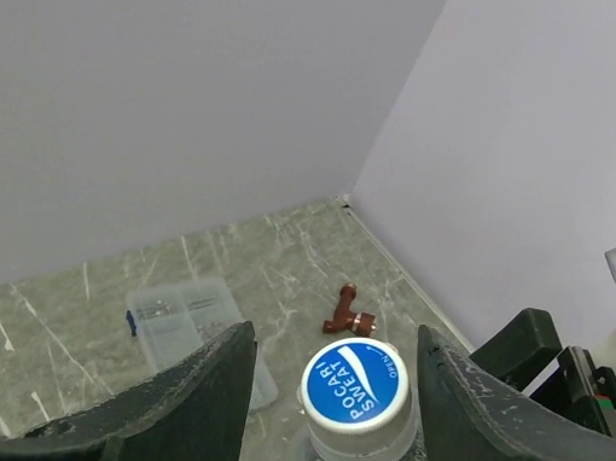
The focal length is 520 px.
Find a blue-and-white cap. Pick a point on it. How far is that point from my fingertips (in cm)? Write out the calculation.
Where the fingertips would meet: pixel (335, 336), depth ≈ 14.9 cm
Blue-and-white cap: pixel (353, 391), depth ≈ 13.5 cm
Forward = object depth - fingertip depth = 13.5 - 14.9 = -1.4 cm
Right of the fingertips ≈ 0.5 cm
Down from the fingertips ≈ 1.3 cm
Straight-line distance = √(forward² + right² + down²) = √((-1.4)² + 0.5² + 1.3²) = 2.0 cm
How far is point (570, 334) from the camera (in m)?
0.827
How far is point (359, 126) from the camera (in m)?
0.917
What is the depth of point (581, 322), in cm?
80.8
